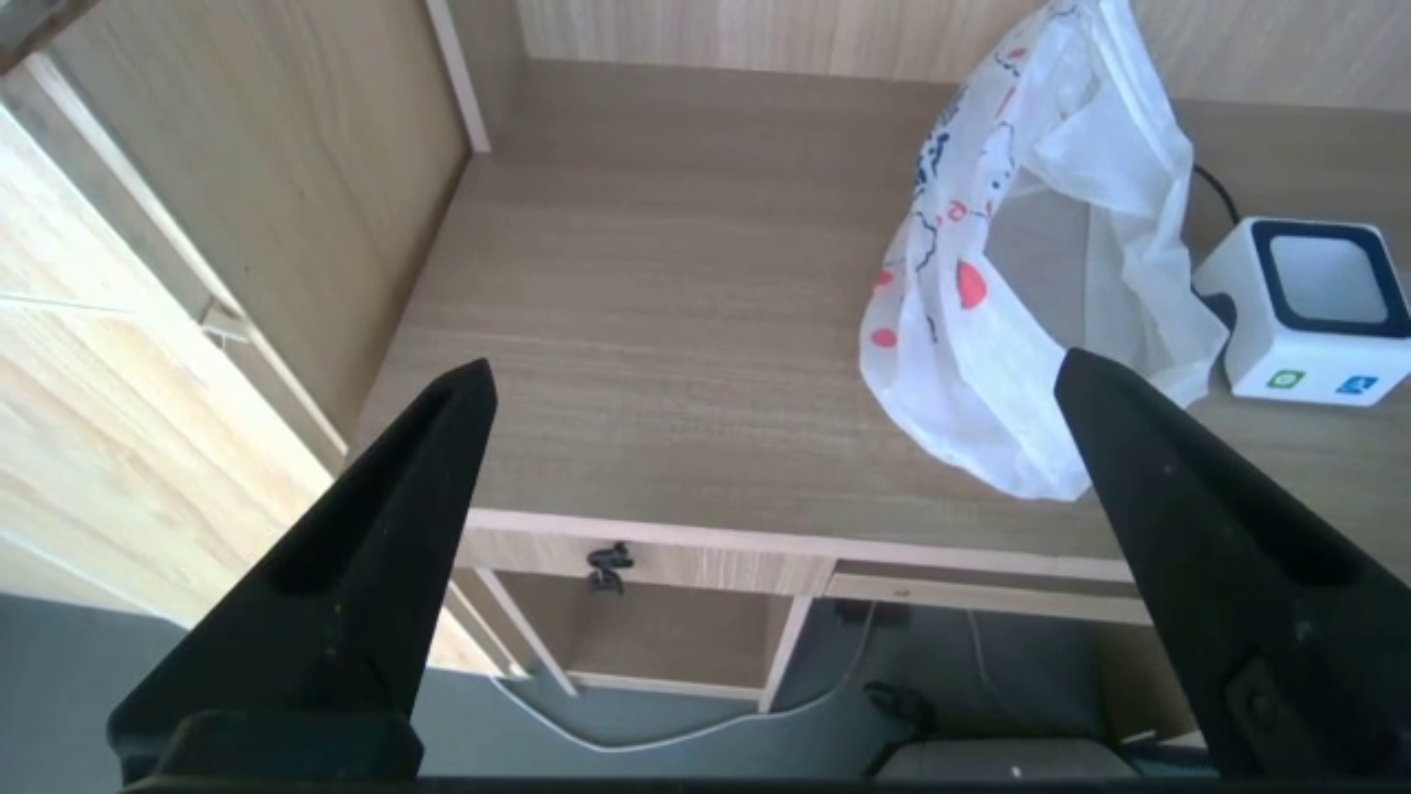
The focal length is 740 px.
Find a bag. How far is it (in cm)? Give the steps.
Position in the image: (1037, 265)
Endpoints: (914, 195), (1190, 288)
Apparent size = √((1190 − 914)² + (288 − 195)²) = 291 px
Real size ≈ 19.6 cm
Distance from the camera = focal length × real size / apparent size = 740 × 19.6 / 291 = 49.8 cm
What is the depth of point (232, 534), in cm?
62.8
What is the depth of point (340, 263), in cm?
45.8
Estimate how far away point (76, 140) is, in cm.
28.9
